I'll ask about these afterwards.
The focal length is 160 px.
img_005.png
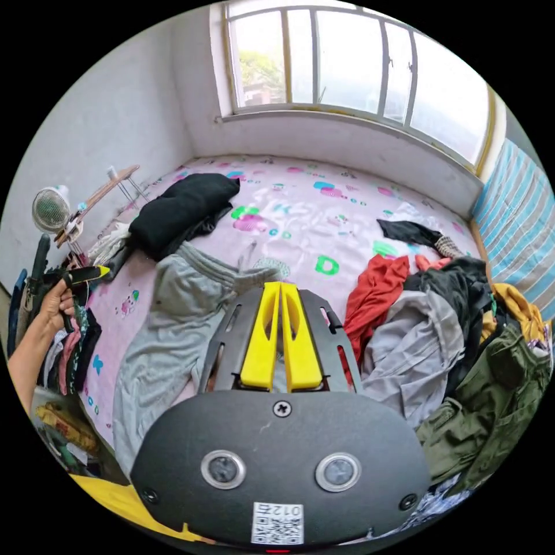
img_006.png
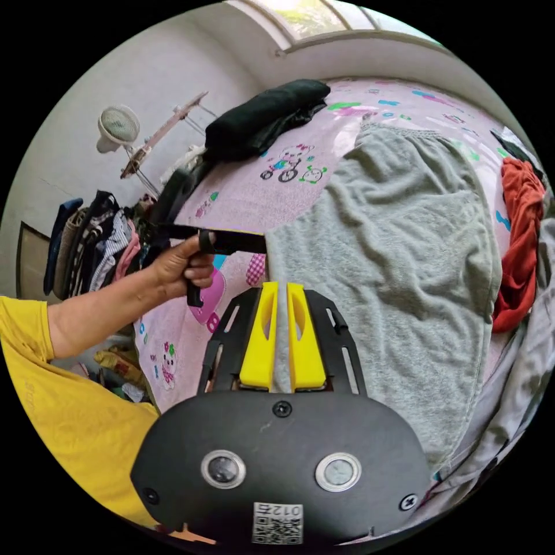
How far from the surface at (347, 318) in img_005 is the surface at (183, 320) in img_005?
46.1cm.

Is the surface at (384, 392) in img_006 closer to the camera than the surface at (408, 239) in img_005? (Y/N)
Y.

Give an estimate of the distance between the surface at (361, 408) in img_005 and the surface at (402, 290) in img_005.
46.4cm.

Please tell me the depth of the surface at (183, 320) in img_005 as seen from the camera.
41.4cm.

